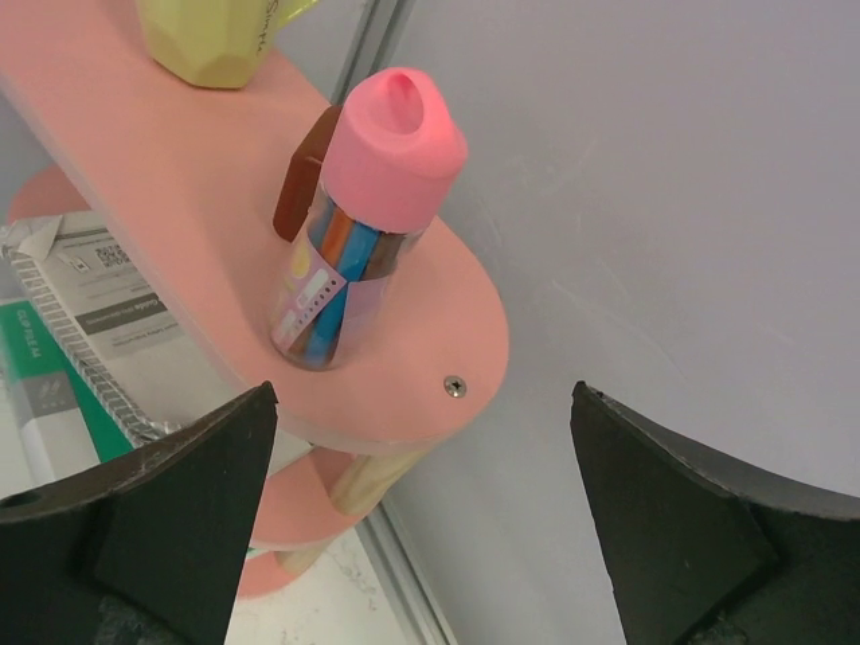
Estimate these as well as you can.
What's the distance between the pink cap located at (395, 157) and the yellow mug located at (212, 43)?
Close to 21.1 cm.
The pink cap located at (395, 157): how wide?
Maybe 3.9 cm.
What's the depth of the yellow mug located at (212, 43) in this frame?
I'd estimate 29.3 cm.
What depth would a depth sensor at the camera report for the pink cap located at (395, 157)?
15.2 cm from the camera.
